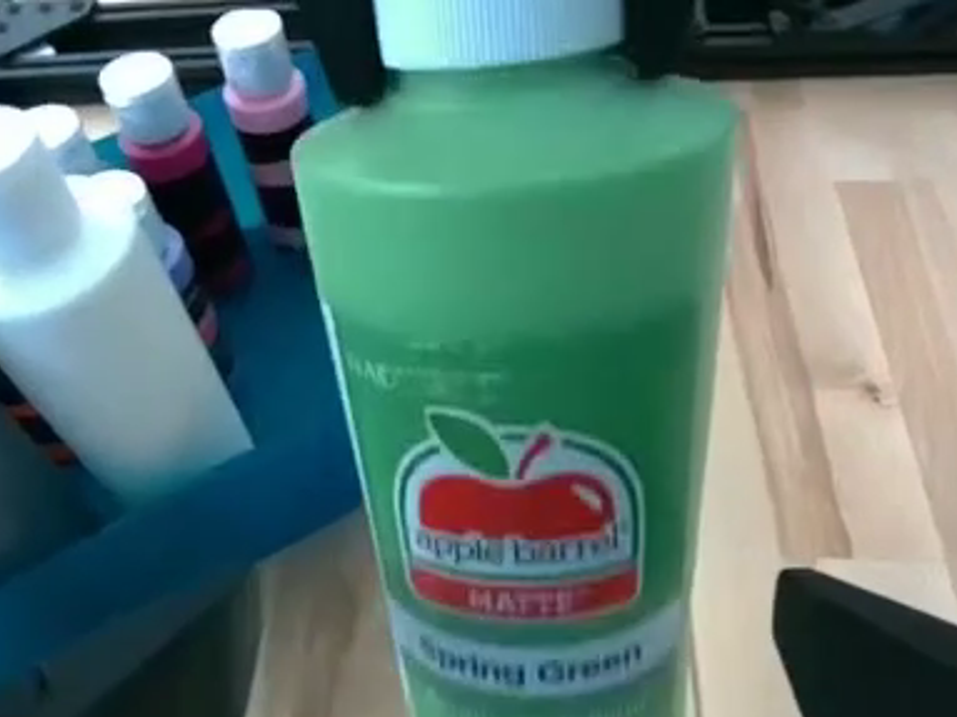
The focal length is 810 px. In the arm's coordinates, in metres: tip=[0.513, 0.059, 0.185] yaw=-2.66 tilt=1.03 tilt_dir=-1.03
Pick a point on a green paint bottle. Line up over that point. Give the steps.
Green paint bottle: pixel (515, 475)
Going straight down, the gripper lands at: (521, 598)
Offset right in the image: about 0.000 m
Offset up in the image: about 0.001 m
Image right, in the arm's axes = (cos(yaw), sin(yaw)) = (cos(-2.66), sin(-2.66)) = (-0.886, -0.463)
Image up, in the arm's axes = (-sin(yaw), cos(yaw)) = (0.463, -0.886)
Move = offset right * image right + offset up * image up = 0.000 * (-0.886, -0.463) + 0.001 * (0.463, -0.886) = (0.000, -0.001) m
New position = tip + move = (0.513, 0.059) + (0.000, -0.001) = (0.513, 0.058) m
Length of the move = sqrt(0.000^2 + (-0.001)^2) = 0.001 m
Already lined up (within 0.02 m)? 0.001 < 0.02, so yes
